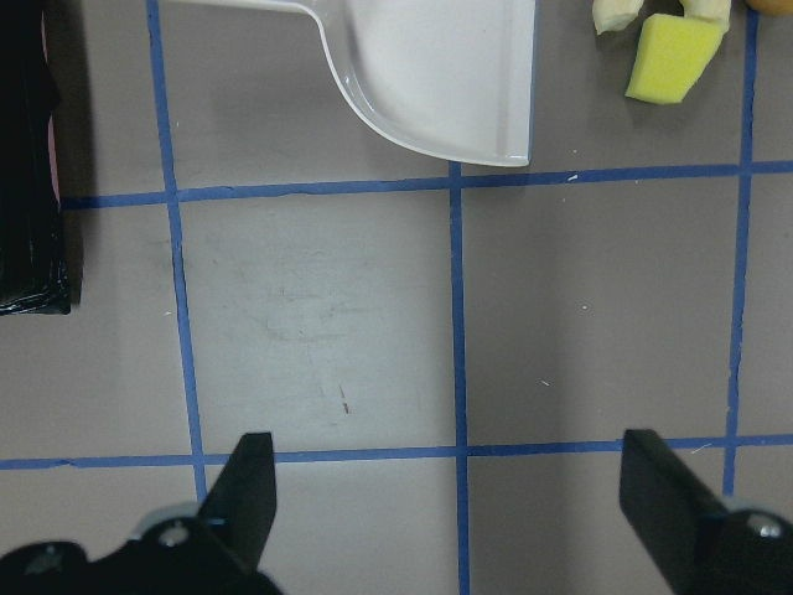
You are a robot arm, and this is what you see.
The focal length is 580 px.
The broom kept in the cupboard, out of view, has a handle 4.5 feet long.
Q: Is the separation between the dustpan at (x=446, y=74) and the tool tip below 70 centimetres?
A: Yes.
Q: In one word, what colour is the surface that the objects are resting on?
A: Grey
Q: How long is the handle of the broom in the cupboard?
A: 4.5 feet
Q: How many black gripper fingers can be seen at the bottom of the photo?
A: Two fingers
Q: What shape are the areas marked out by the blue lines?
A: Roughly square
